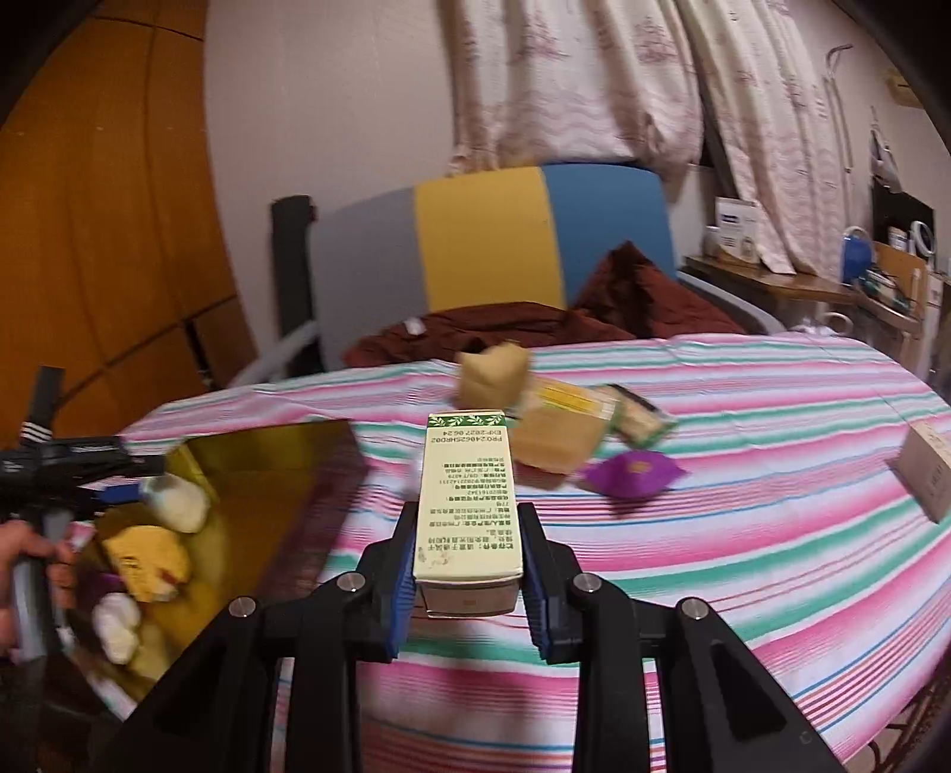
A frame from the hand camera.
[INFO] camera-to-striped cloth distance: 19.0 centimeters.
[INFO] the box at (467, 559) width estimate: 2.9 centimeters.
